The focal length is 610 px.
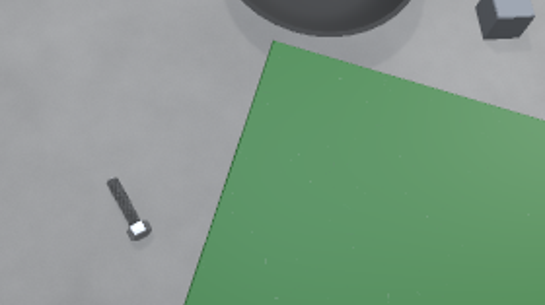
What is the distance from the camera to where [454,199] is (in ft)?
0.850

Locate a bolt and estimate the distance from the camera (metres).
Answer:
[129, 212], 0.284 metres

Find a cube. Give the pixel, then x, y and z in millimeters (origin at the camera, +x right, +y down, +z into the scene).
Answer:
(505,10), at (122, -74, 323)

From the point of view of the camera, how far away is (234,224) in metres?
0.250

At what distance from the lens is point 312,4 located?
33.8 centimetres

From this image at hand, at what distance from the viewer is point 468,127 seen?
273 millimetres

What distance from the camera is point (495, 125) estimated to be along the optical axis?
0.274 meters

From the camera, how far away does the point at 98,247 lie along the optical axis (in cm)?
28.4
